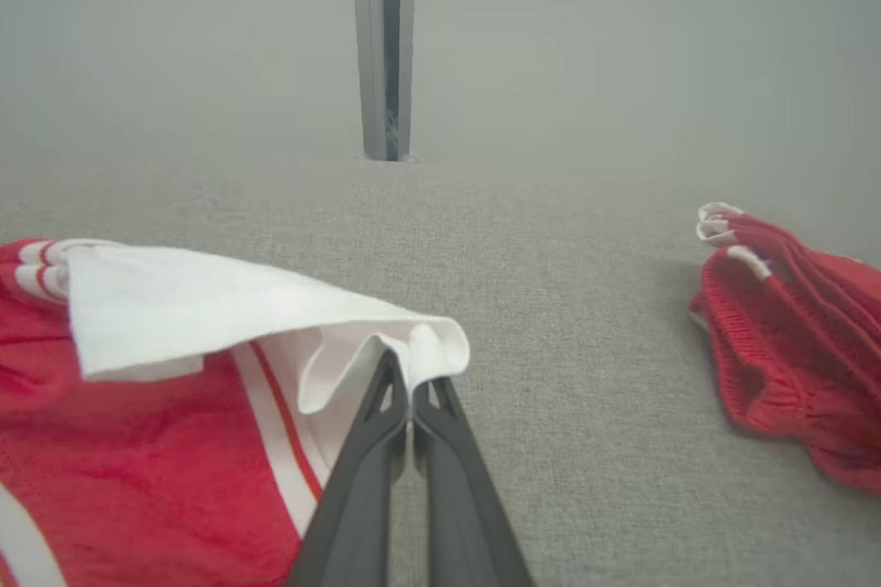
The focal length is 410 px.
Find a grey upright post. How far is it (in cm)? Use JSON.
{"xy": [376, 73], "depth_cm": 56.4}
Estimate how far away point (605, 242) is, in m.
0.264
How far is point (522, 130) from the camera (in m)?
0.601
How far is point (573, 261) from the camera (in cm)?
24.6
